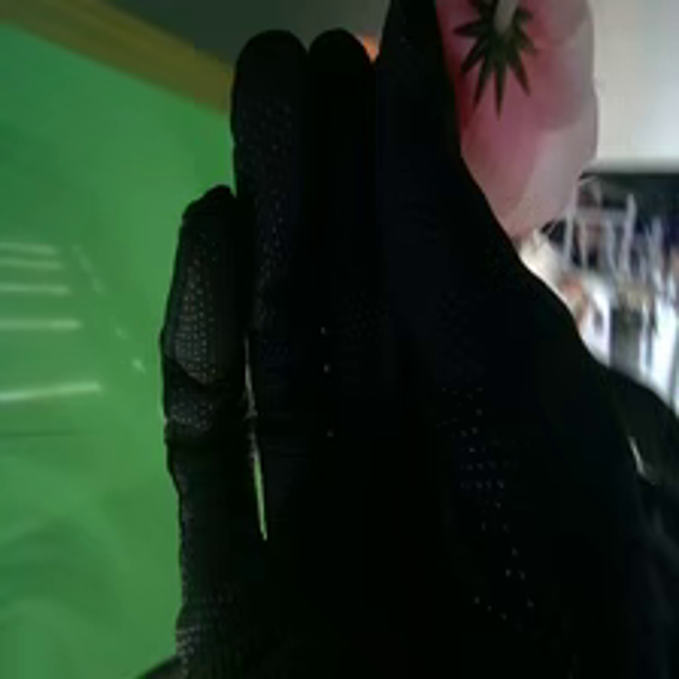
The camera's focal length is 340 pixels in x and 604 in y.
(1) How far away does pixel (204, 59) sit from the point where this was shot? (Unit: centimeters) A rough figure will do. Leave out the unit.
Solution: 26
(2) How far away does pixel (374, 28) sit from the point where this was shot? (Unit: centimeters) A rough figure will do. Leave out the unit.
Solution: 19
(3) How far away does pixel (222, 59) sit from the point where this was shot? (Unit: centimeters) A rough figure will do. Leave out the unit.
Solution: 25
